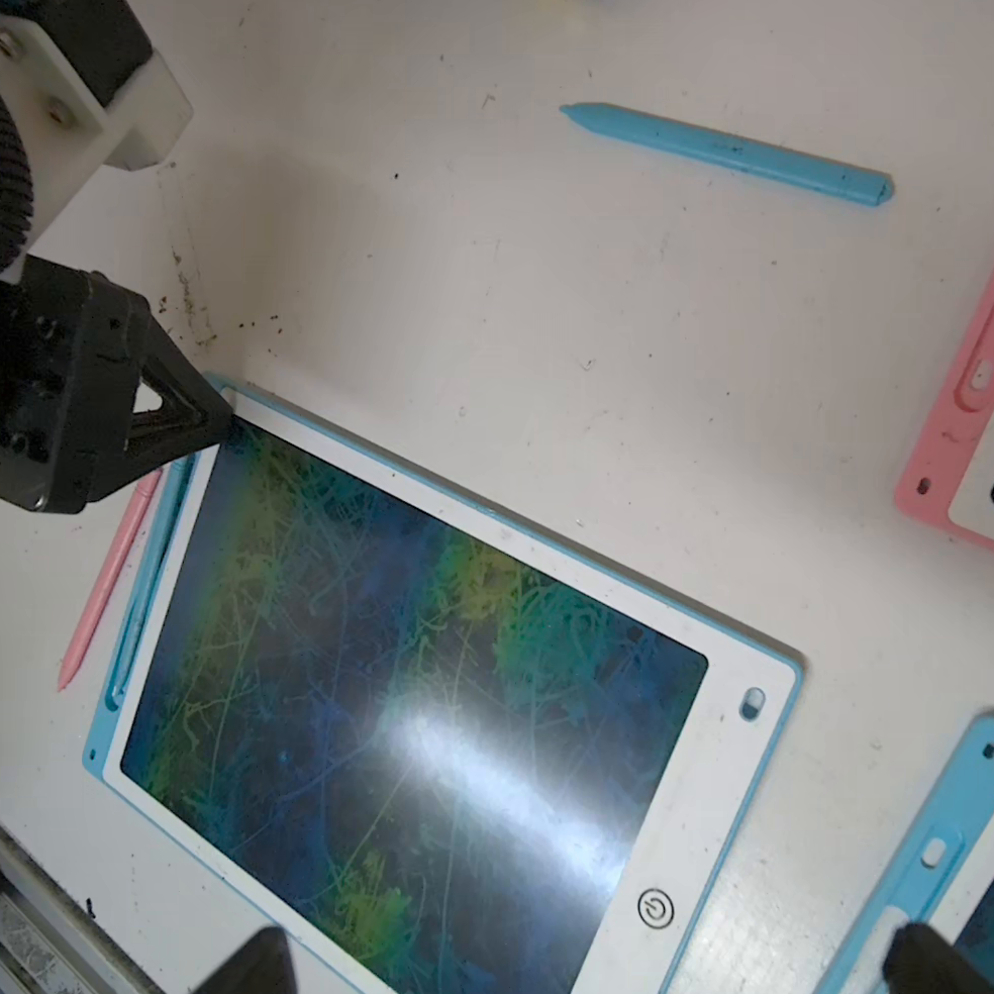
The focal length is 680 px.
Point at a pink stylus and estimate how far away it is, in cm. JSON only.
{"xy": [132, 517], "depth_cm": 32.5}
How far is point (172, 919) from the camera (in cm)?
31.7
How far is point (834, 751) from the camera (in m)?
0.220
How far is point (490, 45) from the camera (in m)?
0.263
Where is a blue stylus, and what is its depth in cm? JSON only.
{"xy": [731, 152], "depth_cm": 23.3}
